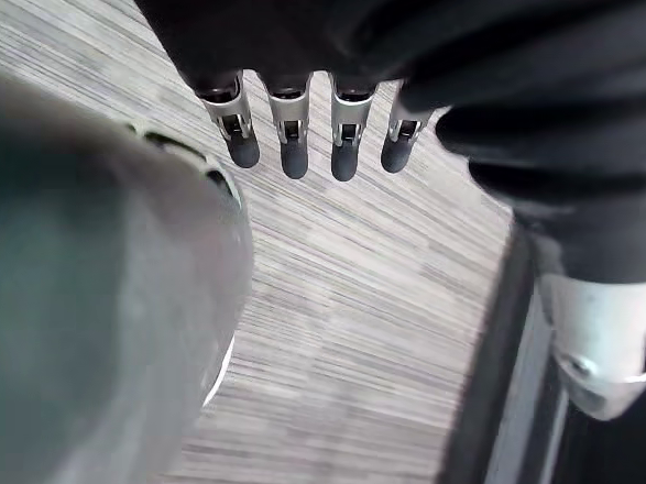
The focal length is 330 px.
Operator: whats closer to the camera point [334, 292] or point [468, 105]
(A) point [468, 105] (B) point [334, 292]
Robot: (A)
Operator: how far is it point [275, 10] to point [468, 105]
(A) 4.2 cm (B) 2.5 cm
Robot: (A)
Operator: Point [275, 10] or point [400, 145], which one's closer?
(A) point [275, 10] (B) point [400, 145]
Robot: (A)
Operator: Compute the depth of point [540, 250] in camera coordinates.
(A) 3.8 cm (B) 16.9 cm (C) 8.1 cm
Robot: (C)
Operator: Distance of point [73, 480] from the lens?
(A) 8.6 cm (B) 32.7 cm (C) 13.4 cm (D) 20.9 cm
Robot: (A)
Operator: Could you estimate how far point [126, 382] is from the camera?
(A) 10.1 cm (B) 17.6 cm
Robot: (A)
